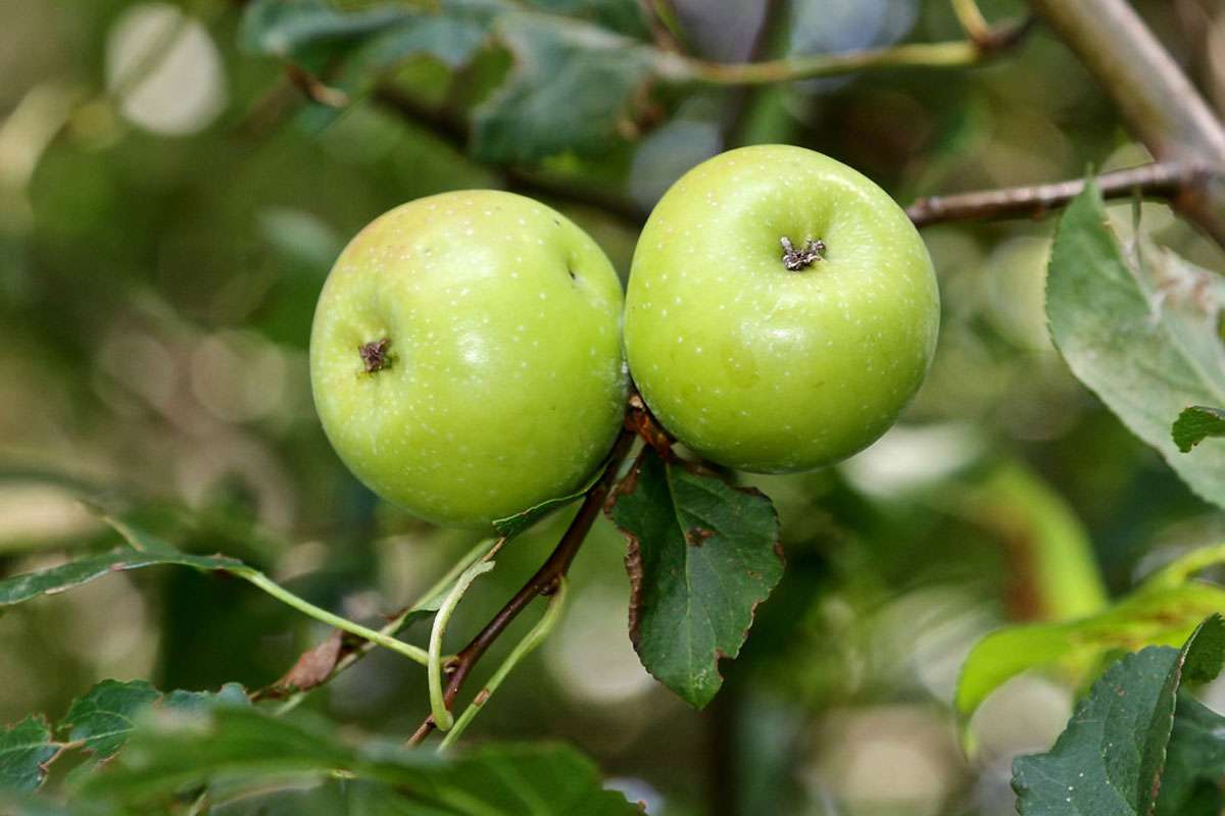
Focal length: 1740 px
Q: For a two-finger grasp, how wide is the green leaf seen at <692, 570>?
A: 3.0cm
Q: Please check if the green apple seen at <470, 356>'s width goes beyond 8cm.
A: No
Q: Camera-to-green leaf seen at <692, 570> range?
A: 34.1cm
